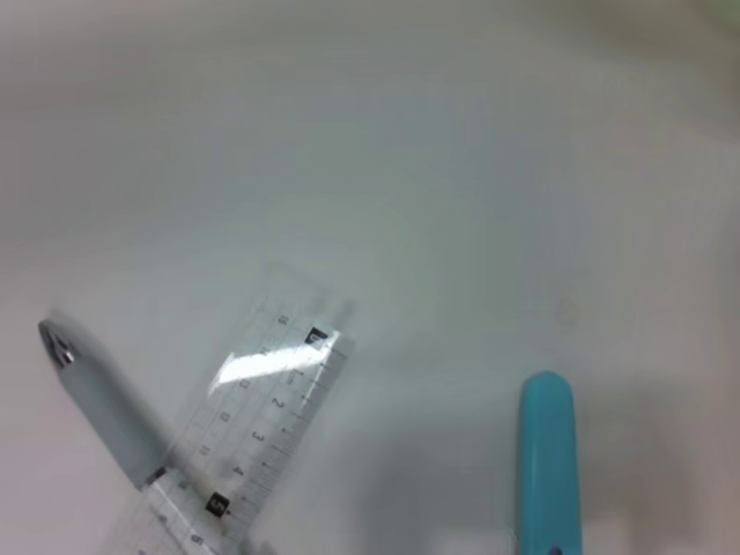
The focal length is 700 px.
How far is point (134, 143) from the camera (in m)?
0.218
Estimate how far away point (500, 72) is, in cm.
23.5
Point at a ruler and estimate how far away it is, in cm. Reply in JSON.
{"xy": [249, 422], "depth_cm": 19.6}
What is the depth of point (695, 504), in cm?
20.4
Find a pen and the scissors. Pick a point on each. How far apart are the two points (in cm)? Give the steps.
Pen: pixel (98, 399), depth ≈ 19.0 cm
Scissors: pixel (546, 457), depth ≈ 19.8 cm
Gap across the image ≈ 12.4 cm
Depth gap = 19.8 - 19.0 = 0.8 cm
Straight-line distance = √(gap across the image² + depth gap²) = √(12.4² + 0.8²) = 12.4 cm
